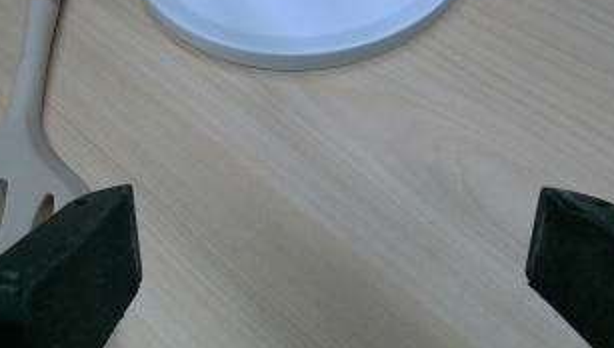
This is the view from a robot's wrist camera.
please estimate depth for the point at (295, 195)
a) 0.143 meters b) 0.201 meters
b)
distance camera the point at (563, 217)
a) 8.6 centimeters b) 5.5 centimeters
a)
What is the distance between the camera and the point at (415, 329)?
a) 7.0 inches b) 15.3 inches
a)
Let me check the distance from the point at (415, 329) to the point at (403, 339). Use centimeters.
0.6 centimeters
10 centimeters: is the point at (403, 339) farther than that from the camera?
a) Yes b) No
a)
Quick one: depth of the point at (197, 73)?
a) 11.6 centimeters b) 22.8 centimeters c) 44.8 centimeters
b)
